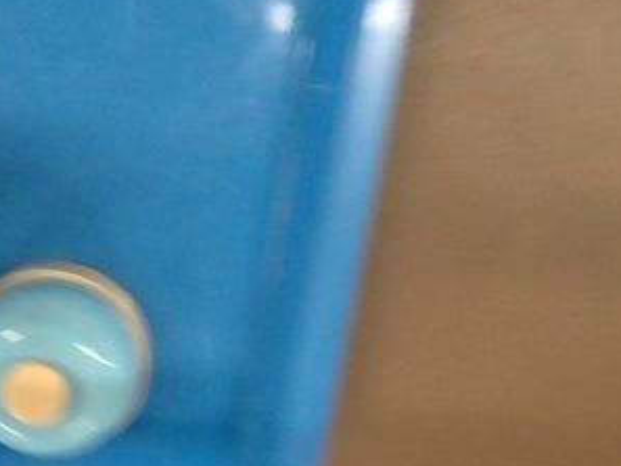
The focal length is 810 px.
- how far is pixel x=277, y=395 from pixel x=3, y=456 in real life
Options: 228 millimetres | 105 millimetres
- 105 millimetres
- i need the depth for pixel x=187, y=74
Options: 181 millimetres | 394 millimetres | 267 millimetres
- 267 millimetres
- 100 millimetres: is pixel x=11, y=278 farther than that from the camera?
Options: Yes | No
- Yes
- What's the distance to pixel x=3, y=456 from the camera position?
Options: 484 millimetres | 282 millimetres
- 282 millimetres
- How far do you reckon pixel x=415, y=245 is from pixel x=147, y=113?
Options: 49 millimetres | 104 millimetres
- 104 millimetres
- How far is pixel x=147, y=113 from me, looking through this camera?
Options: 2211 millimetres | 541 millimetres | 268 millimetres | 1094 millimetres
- 268 millimetres
